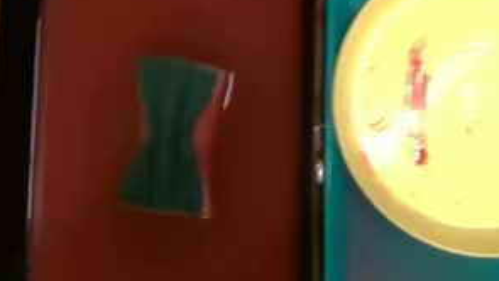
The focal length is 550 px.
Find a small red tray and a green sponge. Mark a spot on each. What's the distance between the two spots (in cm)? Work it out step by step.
Small red tray: at (90, 276), depth: about 33.9 cm
Green sponge: at (171, 137), depth: about 32.5 cm
Difference in the image plane: about 10.2 cm
Depth difference = 33.9 - 32.5 = 1.4 cm
Distance = sqrt(difference in the image plane^2 + depth difference^2) = sqrt(10.2^2 + 1.4^2) = 10.3 cm
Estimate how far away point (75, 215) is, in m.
0.343
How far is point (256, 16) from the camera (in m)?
0.356
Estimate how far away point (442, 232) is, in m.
0.334
